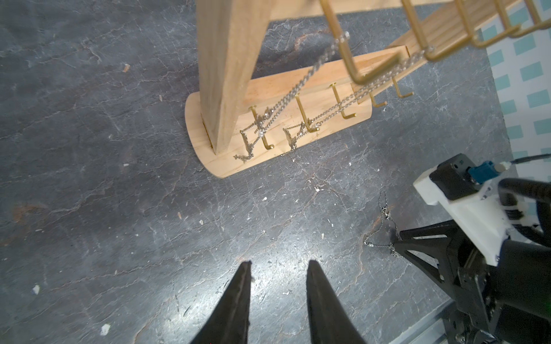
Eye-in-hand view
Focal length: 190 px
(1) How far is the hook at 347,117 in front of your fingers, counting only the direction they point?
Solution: 19.5 centimetres
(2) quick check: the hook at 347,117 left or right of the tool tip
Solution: right
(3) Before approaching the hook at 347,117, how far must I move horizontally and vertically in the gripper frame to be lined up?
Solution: right by 9.3 centimetres, then up by 2.7 centimetres
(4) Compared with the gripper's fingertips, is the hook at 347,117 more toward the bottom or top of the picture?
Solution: top
